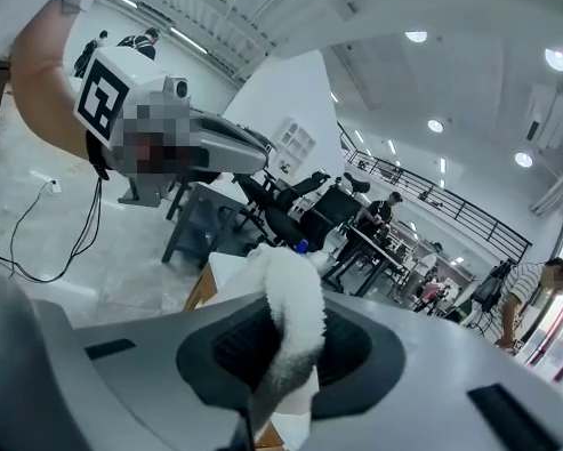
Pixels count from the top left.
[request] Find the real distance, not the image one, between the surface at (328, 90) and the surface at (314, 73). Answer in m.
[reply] 0.76
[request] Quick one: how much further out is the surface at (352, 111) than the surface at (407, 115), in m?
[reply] 1.84
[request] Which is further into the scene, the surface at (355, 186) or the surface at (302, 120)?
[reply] surface at (302, 120)
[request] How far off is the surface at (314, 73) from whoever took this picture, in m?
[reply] 3.26
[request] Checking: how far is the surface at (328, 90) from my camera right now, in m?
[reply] 3.83
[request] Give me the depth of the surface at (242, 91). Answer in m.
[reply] 2.40
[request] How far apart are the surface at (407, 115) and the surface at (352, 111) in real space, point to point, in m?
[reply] 2.76
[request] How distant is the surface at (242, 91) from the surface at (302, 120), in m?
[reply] 1.93
